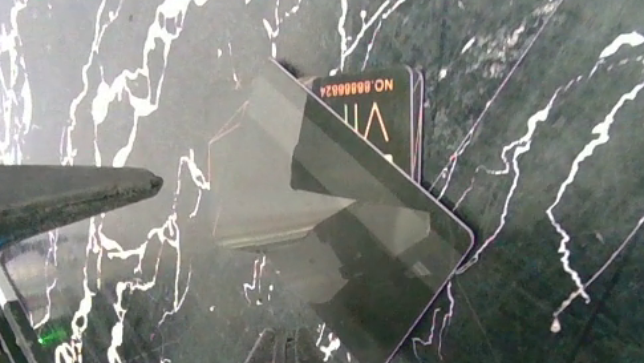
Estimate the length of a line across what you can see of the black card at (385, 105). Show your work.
True size ≈ 2.1 cm
Endpoints: (362, 134), (413, 73)
Size in the image = √((413 - 362)² + (134 - 73)²) = 80 px
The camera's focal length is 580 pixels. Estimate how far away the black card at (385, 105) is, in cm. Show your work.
Depth = focal length · true size / size in the image = 580 · 2.1 / 80 = 15.2 cm
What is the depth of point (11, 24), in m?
0.31
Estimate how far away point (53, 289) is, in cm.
33.9
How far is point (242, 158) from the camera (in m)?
0.19
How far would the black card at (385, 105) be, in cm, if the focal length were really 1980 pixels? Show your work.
Depth = focal length · true size / size in the image = 1980 · 2.1 / 80 = 52.0 cm
